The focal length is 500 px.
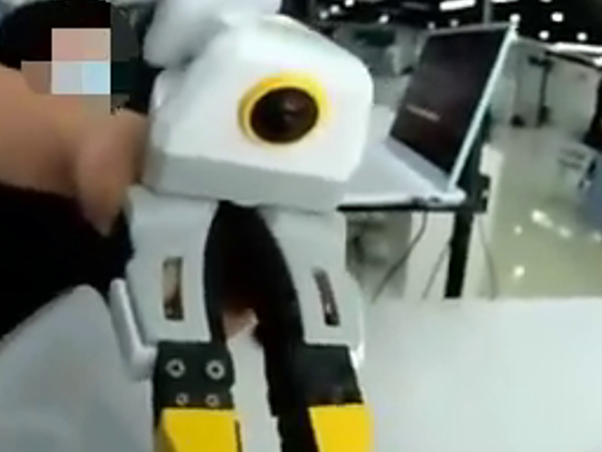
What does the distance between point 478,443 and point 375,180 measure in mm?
396

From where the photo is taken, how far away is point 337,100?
0.160m

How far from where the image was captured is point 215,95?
14.9 centimetres

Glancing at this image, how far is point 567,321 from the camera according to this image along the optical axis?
633 millimetres

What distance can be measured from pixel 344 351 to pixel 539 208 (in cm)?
442.6

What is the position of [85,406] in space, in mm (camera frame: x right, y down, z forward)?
(-153, 121, 311)

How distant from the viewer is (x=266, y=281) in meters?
0.183

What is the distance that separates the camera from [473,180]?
0.749 metres

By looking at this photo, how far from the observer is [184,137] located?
15.7cm

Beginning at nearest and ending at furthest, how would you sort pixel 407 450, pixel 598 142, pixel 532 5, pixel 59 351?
pixel 59 351 → pixel 407 450 → pixel 598 142 → pixel 532 5

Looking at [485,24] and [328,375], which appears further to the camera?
[485,24]

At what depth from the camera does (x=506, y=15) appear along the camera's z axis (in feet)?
17.148

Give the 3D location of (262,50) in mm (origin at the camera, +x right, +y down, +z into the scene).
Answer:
(-11, -54, 145)

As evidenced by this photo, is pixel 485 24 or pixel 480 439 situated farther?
pixel 485 24

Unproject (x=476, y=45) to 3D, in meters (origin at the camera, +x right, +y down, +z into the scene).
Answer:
(0.237, -0.260, 0.632)

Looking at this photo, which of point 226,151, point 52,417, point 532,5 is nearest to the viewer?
point 226,151

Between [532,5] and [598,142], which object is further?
[532,5]

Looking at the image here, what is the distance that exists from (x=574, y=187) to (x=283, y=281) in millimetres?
4776

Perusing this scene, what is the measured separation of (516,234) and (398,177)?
119.12 inches

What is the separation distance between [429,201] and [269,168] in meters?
0.484

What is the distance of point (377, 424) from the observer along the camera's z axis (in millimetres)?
427

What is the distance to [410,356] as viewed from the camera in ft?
1.769
